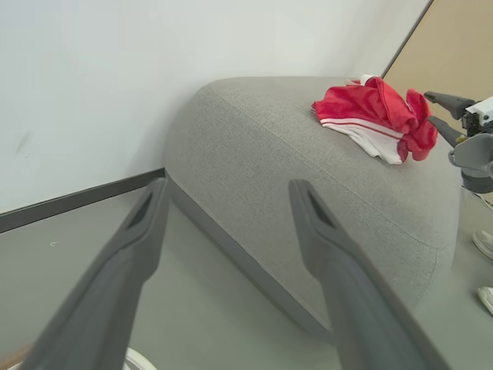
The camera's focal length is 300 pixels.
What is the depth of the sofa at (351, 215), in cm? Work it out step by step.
True size ≈ 50.1 cm
Endpoints: (213, 82), (429, 289)
Apparent size = √((429 - 213)² + (289 - 82)²) = 299 px
Distance from the camera = focal length · true size / apparent size = 300 · 50.1 / 299 = 50.3 cm
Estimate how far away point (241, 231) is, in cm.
57.0
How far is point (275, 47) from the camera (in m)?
0.812
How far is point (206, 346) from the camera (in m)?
0.514
